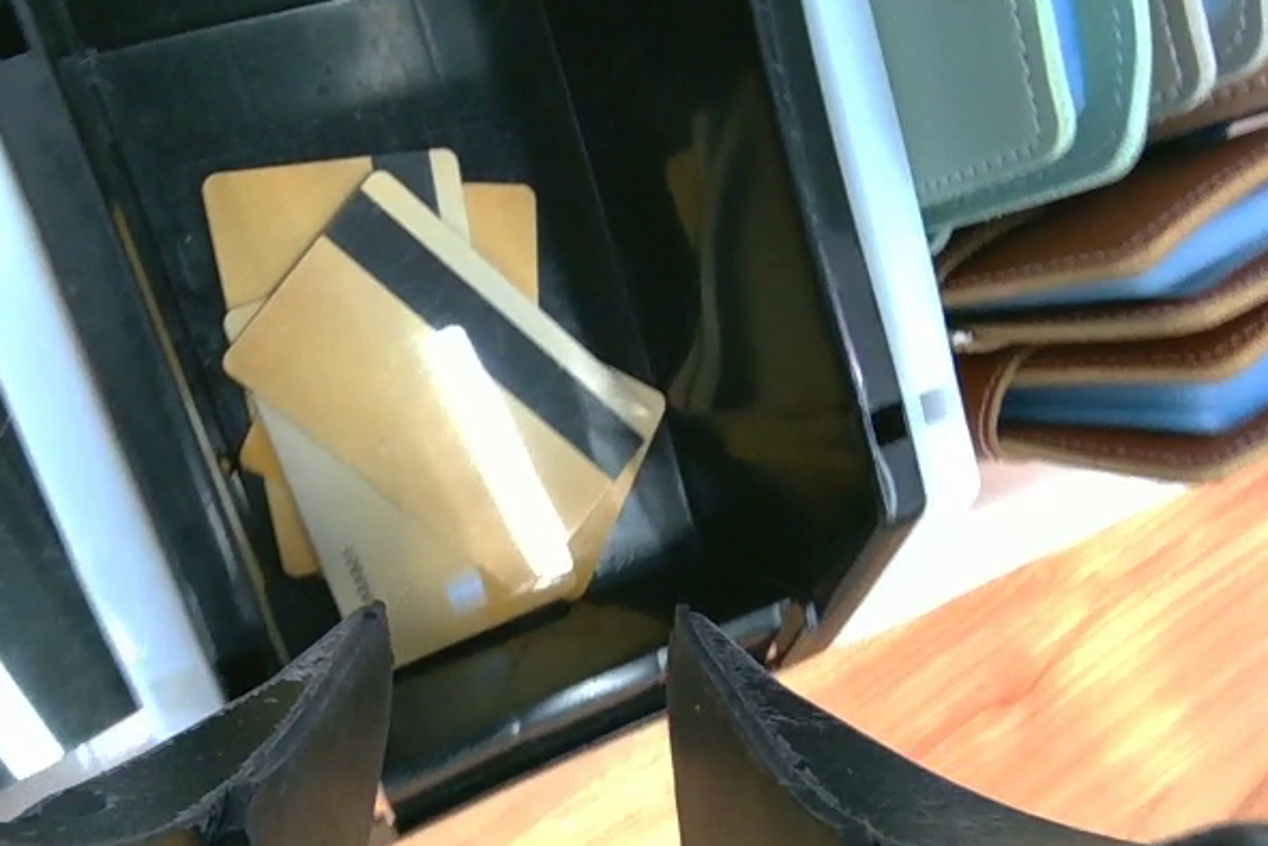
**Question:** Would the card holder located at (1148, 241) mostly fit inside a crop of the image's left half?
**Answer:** no

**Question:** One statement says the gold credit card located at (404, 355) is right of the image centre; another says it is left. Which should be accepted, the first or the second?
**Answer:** the second

